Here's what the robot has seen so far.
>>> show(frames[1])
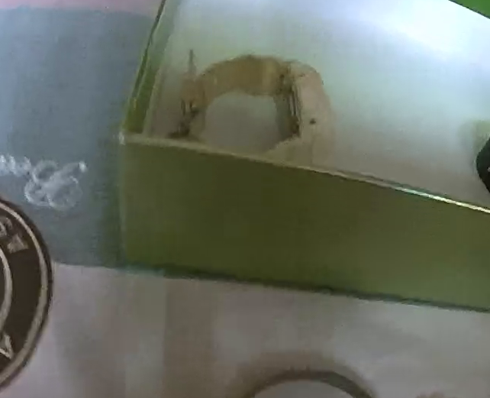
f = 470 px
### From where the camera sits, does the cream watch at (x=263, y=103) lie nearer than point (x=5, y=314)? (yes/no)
No.

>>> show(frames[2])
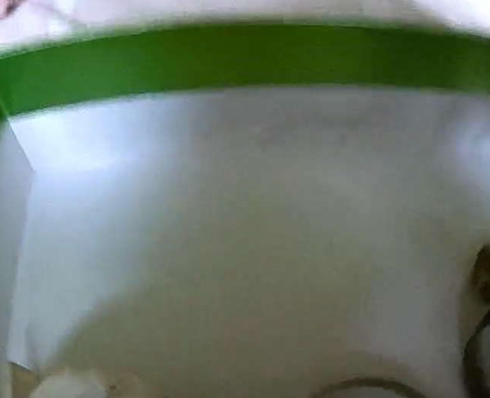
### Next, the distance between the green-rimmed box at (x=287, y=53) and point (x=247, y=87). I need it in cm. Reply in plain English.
roughly 2.1 cm

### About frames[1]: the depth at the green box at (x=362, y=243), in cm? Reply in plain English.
The depth is 14.9 cm.

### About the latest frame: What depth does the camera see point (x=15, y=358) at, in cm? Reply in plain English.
I'd say 15.7 cm.

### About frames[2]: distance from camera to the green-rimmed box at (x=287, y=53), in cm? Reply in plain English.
Estimated at 17.2 cm.

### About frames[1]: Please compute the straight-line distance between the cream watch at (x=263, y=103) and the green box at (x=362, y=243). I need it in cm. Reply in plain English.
10.5 cm

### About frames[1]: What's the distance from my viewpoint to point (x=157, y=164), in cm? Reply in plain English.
12.0 cm.

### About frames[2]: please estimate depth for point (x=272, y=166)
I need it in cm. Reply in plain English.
Point (x=272, y=166) sits about 21.0 cm away.

